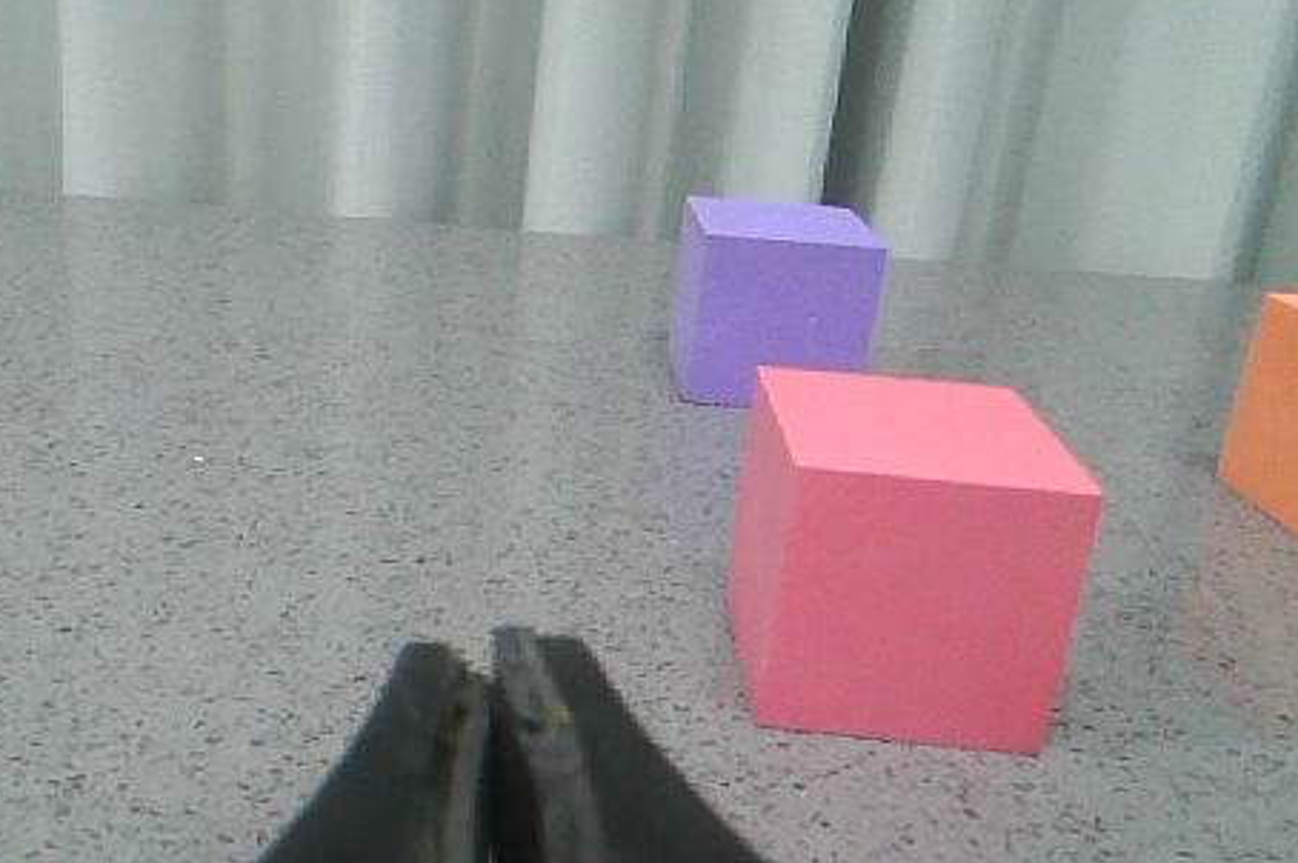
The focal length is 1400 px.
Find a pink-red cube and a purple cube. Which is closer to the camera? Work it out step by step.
Pink-red cube: at (919, 521), depth: about 27.6 cm
Purple cube: at (779, 278), depth: about 46.6 cm
Comparison: 27.6 < 46.6
Closer to the camera: pink-red cube
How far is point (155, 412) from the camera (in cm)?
43.5
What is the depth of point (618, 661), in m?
0.32
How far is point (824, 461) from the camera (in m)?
0.28
